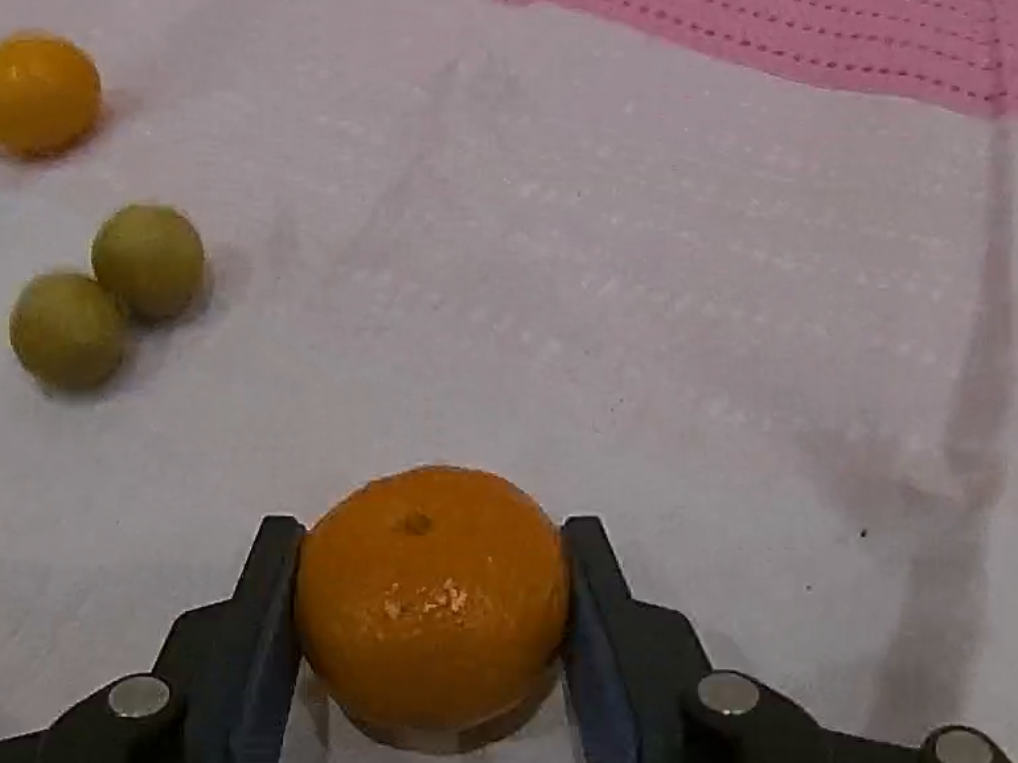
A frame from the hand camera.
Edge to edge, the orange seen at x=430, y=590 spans 3.5 cm.
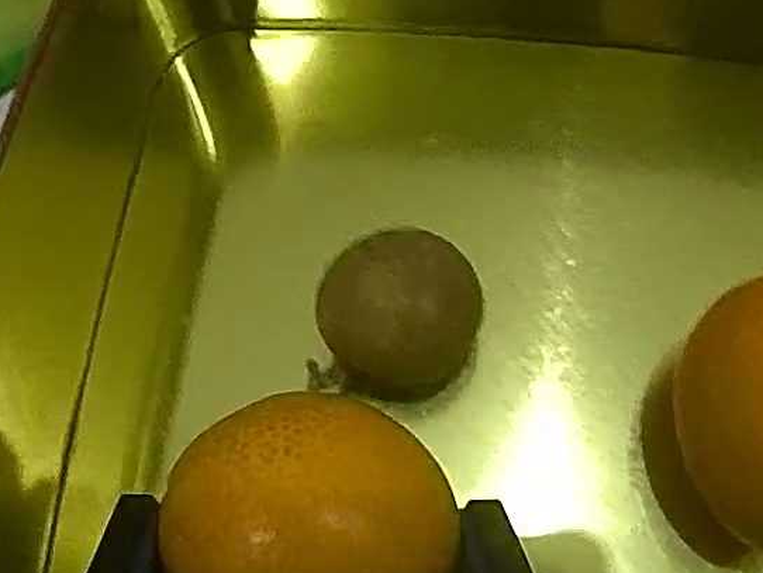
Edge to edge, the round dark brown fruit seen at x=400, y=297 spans 2.4 cm.
